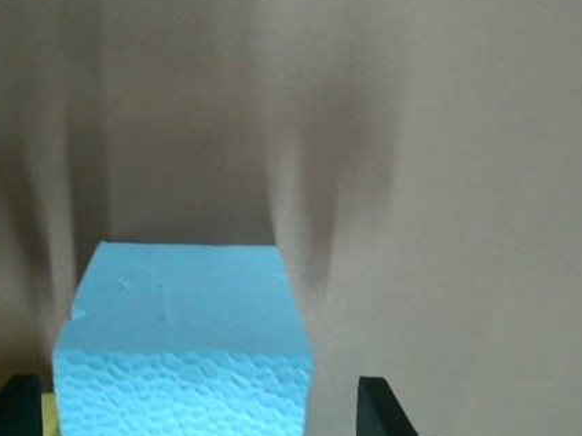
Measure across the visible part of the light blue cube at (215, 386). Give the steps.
Real size ≈ 5.7 cm
Edge pixels: (55, 386), (307, 386)
Size in pixels = 307 - 55 = 252 px
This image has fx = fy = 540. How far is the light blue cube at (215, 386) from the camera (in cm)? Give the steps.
Distance = focal length * real size / size in pixels = 540 * 5.7 / 252 = 12.2 cm
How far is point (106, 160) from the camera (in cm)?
16.5
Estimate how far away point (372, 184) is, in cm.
17.3
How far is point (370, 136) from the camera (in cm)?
16.8
